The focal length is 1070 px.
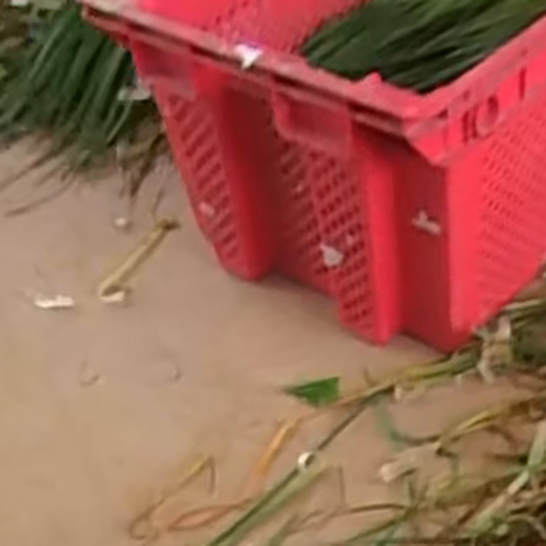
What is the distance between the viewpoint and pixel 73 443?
1.042 m

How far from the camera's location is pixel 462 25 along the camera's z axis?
3.896 ft

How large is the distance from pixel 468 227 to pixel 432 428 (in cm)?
18.9

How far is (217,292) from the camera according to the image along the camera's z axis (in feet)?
3.852

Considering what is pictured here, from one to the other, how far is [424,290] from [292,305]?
185mm

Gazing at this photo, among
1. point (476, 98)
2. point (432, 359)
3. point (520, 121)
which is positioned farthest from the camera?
point (432, 359)

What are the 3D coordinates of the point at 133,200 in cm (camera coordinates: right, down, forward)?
(-16.4, -8.5, 132.1)

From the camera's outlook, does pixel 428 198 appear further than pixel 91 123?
No

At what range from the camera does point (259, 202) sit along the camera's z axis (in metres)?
1.087

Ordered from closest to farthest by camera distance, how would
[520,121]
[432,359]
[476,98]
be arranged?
[476,98]
[520,121]
[432,359]

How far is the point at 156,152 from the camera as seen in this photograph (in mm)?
1407

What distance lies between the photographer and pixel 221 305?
1.159 meters

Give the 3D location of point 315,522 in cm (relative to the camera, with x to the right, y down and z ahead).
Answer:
(3.6, 21.7, 91.7)

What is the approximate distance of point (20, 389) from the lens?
108.0 centimetres

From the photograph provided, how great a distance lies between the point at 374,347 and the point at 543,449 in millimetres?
221

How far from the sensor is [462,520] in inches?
35.02

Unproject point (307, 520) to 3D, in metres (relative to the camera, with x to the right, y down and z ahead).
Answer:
(0.029, 0.215, 0.919)

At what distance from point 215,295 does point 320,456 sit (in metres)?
0.274

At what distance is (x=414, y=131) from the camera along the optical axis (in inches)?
33.33

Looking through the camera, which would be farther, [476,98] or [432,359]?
[432,359]

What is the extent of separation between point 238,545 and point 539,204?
458 millimetres

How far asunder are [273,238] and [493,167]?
0.264 m
